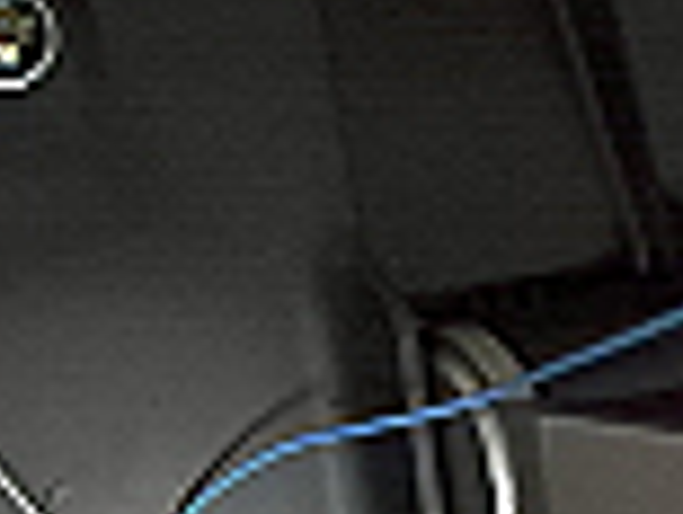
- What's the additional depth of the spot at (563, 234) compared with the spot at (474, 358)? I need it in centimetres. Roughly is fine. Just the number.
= 13
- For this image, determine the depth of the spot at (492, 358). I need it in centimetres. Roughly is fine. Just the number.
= 37
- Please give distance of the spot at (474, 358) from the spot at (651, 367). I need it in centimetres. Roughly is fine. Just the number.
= 8
